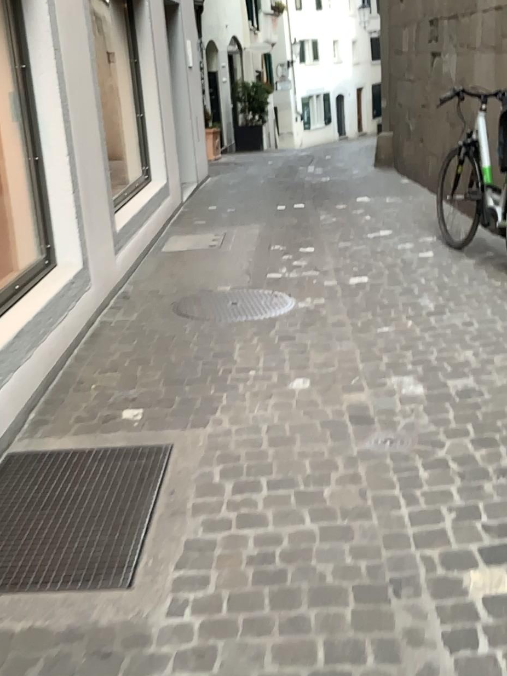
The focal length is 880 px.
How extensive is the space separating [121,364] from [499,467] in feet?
6.62

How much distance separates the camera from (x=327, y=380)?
3.96 metres

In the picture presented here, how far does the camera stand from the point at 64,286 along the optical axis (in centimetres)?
460

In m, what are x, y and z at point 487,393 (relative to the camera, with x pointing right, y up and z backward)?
(0.95, -0.22, -3.61)

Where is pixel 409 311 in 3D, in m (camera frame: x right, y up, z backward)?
(0.85, 0.15, -4.80)

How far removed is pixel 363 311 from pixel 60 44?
2166 mm

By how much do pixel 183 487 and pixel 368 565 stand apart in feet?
2.61

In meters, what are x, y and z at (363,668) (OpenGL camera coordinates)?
(0.26, -0.78, -2.17)

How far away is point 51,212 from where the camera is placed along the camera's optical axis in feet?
15.8

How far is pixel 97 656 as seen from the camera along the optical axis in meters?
2.30

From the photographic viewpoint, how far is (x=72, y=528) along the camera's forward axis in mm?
2891

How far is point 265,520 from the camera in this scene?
2.84 m

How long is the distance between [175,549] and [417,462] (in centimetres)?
91

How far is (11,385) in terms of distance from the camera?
3.58 metres

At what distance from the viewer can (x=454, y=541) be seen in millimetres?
2623

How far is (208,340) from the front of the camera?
4.62 metres
